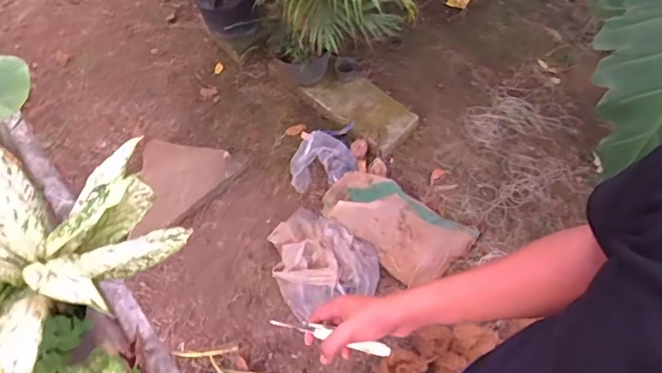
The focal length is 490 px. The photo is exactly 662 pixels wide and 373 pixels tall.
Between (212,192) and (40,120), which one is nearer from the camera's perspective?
(212,192)

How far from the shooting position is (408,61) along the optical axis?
6.704 ft

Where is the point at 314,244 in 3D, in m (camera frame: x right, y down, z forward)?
(-0.053, 0.192, 1.638)

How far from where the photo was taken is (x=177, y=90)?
207.9 centimetres

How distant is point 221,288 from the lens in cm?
164.1

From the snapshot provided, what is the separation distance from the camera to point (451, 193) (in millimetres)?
1733

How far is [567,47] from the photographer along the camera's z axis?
201.1cm

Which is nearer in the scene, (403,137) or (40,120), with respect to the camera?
(403,137)

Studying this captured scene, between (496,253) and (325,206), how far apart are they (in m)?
0.598

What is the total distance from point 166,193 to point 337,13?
0.945 m

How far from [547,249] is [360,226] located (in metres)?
1.082

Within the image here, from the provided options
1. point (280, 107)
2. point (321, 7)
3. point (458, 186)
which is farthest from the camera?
point (280, 107)

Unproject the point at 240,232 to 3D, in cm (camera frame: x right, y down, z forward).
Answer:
(-32.4, 16.6, 176.1)

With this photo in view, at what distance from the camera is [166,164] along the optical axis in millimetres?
1809

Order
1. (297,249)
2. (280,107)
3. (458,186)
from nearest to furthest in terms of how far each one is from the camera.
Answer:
(297,249) → (458,186) → (280,107)

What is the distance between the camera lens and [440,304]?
23.13 inches

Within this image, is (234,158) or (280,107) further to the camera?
(280,107)

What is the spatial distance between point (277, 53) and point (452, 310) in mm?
1424

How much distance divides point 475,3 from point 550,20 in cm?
33.1

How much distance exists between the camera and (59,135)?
1.866 m

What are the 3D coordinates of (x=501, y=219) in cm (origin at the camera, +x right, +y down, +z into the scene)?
(57.6, 11.3, 166.4)

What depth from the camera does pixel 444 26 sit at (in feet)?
7.083

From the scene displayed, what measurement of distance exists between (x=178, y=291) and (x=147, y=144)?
591mm
